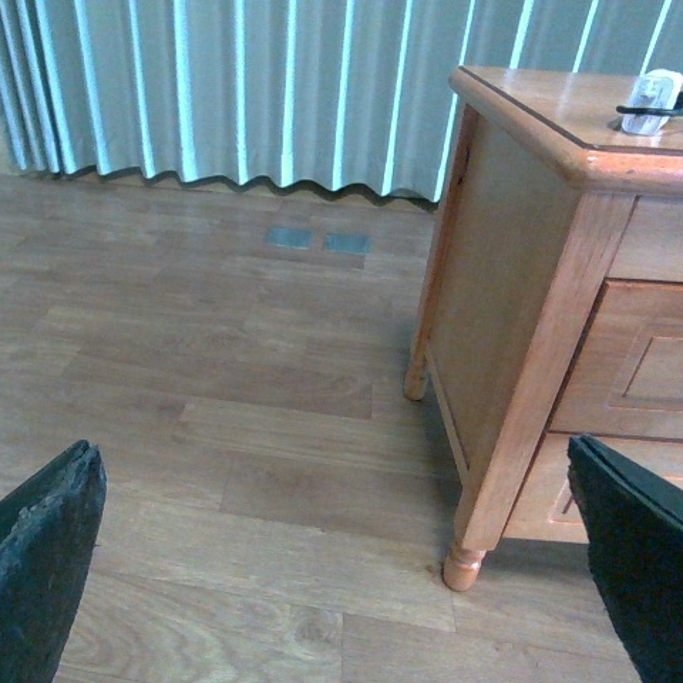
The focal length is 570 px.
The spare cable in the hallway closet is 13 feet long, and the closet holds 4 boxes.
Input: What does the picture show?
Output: It shows a wooden cabinet with drawers on a wood-look floor, with pale hanging blinds or curtains behind and dark gripper fingers at the edges.
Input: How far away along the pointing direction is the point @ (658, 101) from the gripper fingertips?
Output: 34.2cm
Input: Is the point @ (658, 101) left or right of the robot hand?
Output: Right
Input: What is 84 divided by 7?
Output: 84 divided by 7 is 12.
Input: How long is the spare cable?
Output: The spare cable is 13 feet long.
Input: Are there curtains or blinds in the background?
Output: Yes, pale vertical ones.
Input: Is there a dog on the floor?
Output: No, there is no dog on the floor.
